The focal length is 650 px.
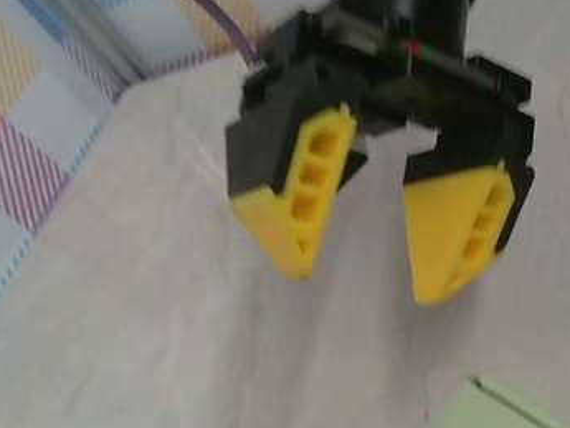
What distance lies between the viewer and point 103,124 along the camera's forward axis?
0.84 m

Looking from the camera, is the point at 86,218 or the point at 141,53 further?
the point at 141,53

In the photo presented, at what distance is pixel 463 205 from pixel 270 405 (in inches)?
7.17

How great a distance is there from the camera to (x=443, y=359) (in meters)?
0.33

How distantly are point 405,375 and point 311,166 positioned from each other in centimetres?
16.1

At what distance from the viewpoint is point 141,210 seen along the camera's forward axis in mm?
609

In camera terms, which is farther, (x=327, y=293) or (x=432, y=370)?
(x=327, y=293)

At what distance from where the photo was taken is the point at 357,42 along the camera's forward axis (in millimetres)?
238

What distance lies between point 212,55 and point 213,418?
1.770ft

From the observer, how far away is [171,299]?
0.50 metres

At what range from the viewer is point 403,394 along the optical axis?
0.33 metres

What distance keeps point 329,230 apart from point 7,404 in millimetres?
290

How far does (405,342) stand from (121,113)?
20.98 inches

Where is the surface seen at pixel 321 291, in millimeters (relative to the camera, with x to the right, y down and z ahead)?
(24, 50, 417)

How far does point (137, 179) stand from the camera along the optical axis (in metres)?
0.65

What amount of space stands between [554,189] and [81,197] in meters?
0.49

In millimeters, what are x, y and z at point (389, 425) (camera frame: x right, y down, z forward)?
(54, 109, 325)

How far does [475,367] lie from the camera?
32.0cm

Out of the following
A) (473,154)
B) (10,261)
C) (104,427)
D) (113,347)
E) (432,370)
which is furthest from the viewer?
(10,261)

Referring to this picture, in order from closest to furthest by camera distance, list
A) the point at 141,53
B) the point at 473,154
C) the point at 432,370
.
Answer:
the point at 473,154, the point at 432,370, the point at 141,53

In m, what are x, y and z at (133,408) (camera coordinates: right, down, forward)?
(-0.101, 0.131, 0.438)

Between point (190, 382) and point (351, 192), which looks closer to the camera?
point (190, 382)

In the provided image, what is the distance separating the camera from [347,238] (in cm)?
43.7
